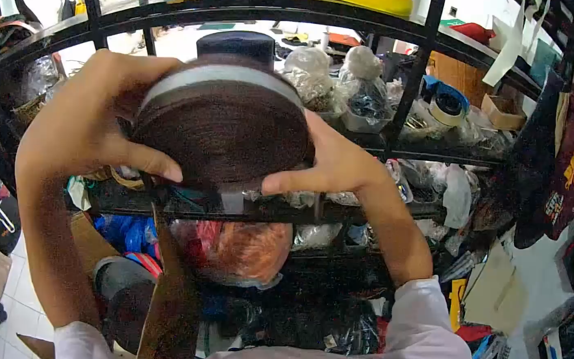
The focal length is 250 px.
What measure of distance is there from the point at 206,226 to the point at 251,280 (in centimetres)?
23.9

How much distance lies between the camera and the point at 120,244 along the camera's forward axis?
64.5 cm

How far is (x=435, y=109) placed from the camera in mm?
546

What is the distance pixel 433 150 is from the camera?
0.56 m

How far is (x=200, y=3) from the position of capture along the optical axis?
0.45 meters

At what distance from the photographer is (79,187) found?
0.61m

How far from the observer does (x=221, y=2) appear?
1.499ft

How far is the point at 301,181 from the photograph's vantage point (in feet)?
0.73

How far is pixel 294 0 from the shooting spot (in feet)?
1.37

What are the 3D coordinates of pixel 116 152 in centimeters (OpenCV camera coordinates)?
(-11.2, -1.9, 13.8)

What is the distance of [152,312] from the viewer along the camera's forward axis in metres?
0.67

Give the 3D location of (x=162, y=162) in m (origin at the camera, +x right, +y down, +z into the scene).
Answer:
(-0.088, -0.012, 0.162)

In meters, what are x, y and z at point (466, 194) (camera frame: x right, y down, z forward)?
(0.582, 0.043, 0.657)
